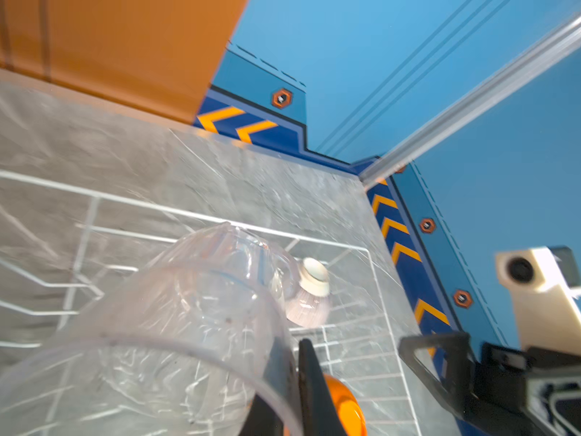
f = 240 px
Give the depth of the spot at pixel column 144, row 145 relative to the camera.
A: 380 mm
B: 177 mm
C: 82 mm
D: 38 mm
A
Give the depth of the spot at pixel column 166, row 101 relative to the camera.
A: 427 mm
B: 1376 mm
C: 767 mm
A
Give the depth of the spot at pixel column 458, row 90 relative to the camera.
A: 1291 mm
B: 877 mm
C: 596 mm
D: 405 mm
C
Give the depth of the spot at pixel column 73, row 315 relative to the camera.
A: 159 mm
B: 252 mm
B
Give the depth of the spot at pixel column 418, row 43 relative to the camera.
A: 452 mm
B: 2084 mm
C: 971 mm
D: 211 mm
A
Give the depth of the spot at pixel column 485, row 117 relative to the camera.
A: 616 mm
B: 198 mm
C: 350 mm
A
